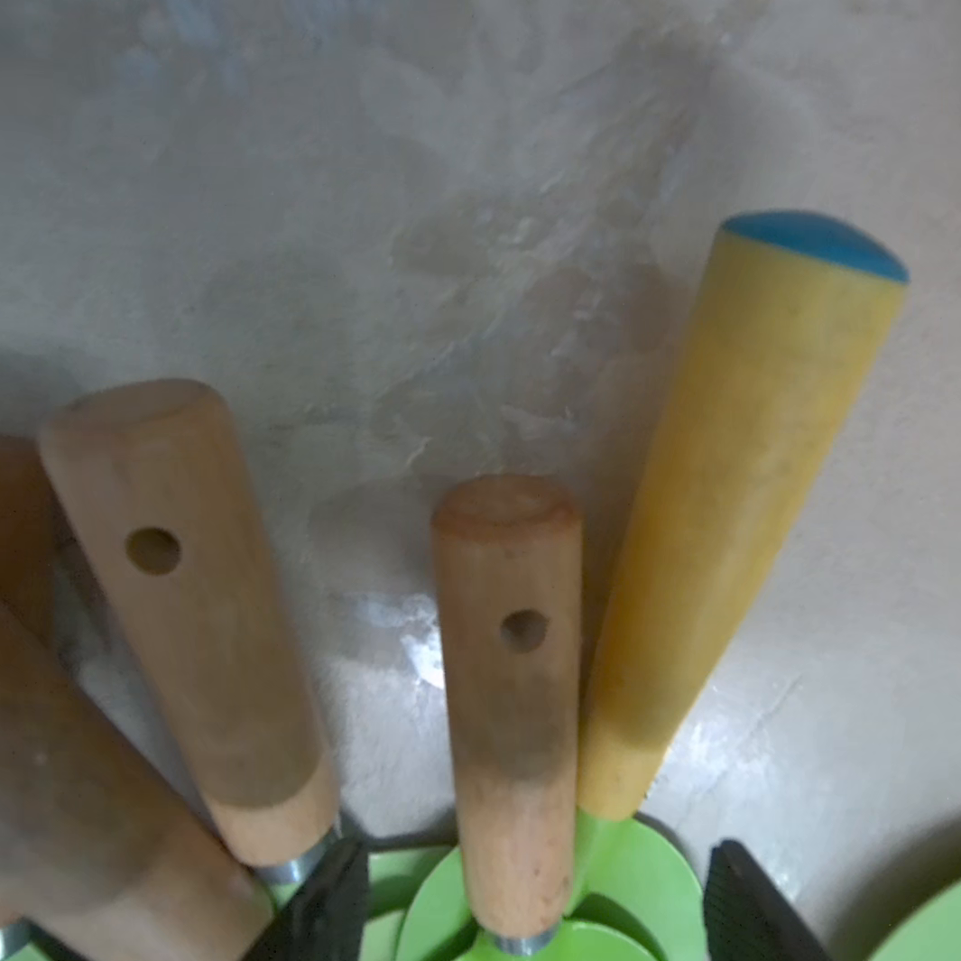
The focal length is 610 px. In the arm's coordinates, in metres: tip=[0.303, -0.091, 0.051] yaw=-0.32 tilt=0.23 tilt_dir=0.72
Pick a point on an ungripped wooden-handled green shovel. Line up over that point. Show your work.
Ungripped wooden-handled green shovel: pixel (508, 711)
Spot straight below the gripper: (550, 828)
Error right in the image ≈ -0.007 m
Error up in the image ≈ 0.024 m
Image right, in the arm's axes = (cos(yaw), sin(yaw)) = (cos(-0.32), sin(-0.32)) = (0.949, -0.315)
Image up, in the arm's axes = (-sin(yaw), cos(yaw)) = (0.315, 0.949)
Move = error right × image right + error up × image up = -0.007 × (0.949, -0.315) + 0.024 × (0.315, 0.949) = (0.001, 0.025) m
Target = tip + move = (0.303, -0.091) + (0.001, 0.025) = (0.304, -0.066) m
Distance to move = √(0.001² + 0.025²) = 0.025 m
Lined up before moving (within 0.02 m)? 0.025 ≥ 0.02, so no
